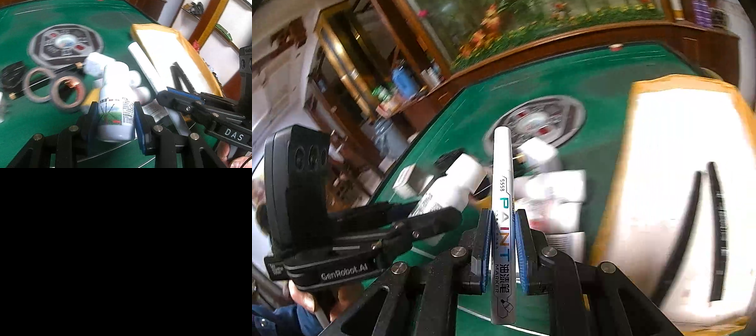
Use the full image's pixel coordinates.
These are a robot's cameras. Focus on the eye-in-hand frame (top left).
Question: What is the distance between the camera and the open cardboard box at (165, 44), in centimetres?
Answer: Roughly 36.5 centimetres.

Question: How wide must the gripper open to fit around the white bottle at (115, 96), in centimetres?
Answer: Roughly 3.1 centimetres.

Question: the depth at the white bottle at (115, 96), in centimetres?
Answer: Roughly 10.5 centimetres.

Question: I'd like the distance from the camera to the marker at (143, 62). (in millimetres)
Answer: Roughly 148 millimetres.

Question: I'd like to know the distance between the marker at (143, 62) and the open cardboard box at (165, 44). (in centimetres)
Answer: Roughly 26.0 centimetres.

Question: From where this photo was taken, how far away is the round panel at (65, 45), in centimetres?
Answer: Roughly 27.8 centimetres.

